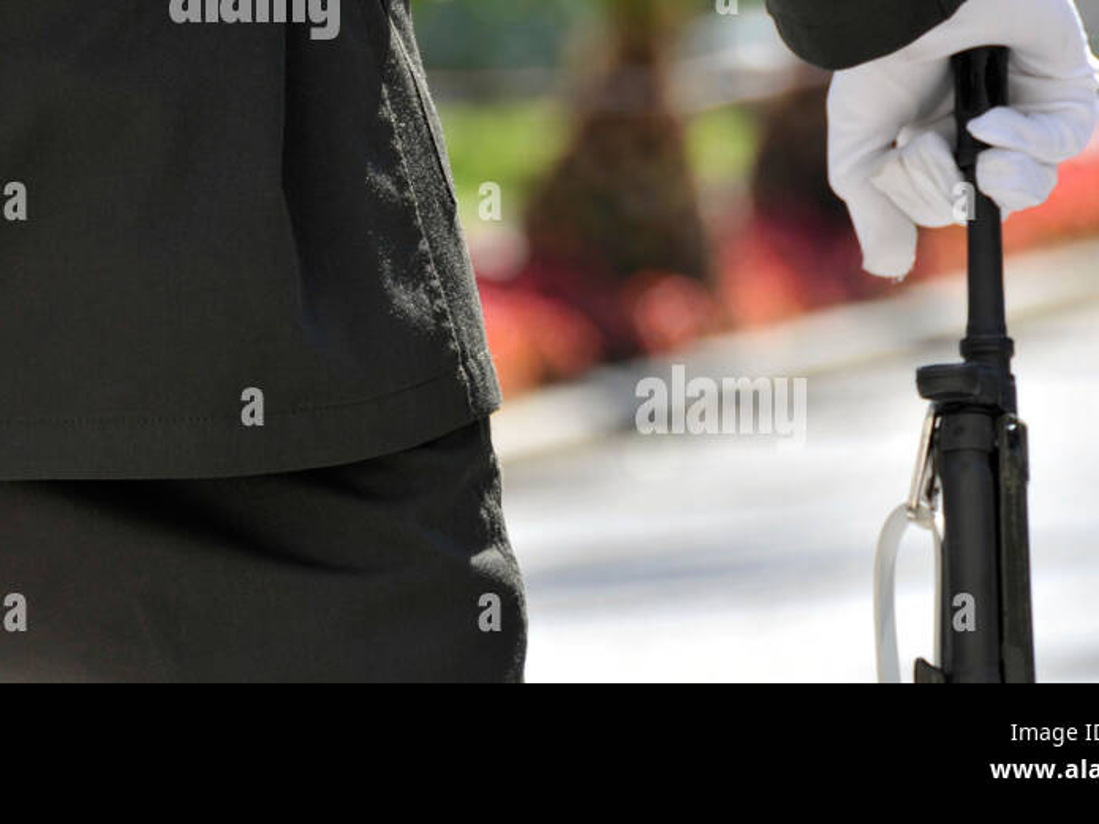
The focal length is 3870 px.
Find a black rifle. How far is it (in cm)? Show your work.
Pixel: (974, 442)
Edges: (974, 677), (987, 48)
Size in pixels = sqrt((987 - 974)^2 + (677 - 48)^2) = 629 px
True size ≈ 22.5 cm
Depth = focal length * true size / size in pixels = 3870 * 22.5 / 629 = 138.4 cm
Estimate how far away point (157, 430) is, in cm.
121.3
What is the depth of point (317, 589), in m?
1.23
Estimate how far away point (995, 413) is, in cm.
139.0
